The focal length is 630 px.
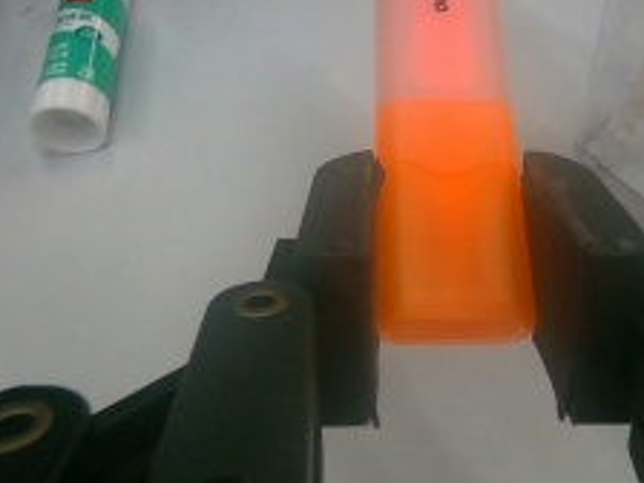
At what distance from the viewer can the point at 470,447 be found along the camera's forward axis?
6.47 inches

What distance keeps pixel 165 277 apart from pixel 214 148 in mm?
54

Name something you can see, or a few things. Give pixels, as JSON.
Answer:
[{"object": "orange highlighter", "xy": [447, 81]}]

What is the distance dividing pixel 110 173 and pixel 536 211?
18.5cm

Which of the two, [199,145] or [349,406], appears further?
[199,145]

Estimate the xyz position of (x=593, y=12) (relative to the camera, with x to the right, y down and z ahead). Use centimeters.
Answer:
(11.3, -9.5, 24.3)

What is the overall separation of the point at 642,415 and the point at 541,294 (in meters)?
0.020

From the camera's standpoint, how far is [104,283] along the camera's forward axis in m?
0.212

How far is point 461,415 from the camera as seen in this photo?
0.169 metres

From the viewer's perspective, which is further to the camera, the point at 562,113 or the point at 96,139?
the point at 96,139

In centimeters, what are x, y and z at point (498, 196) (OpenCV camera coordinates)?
(2.6, -0.7, 8.9)

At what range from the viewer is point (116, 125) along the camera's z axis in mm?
250

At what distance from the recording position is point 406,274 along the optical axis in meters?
0.087

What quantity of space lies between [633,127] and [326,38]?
0.134 m

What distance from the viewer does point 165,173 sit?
9.17 inches

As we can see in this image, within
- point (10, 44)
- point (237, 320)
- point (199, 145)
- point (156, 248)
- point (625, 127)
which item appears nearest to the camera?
point (237, 320)

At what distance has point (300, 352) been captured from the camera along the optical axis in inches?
2.62

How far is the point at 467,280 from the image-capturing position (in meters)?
0.085
